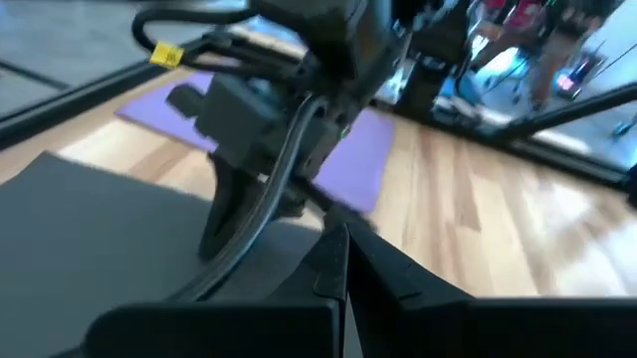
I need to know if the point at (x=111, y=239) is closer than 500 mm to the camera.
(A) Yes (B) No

A

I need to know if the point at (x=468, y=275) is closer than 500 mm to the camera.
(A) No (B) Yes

B

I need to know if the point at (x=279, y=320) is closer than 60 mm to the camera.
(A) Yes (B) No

A

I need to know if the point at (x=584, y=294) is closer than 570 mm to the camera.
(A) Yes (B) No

A

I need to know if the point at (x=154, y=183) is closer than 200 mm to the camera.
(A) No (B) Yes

A

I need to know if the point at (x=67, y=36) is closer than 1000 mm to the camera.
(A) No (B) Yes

A

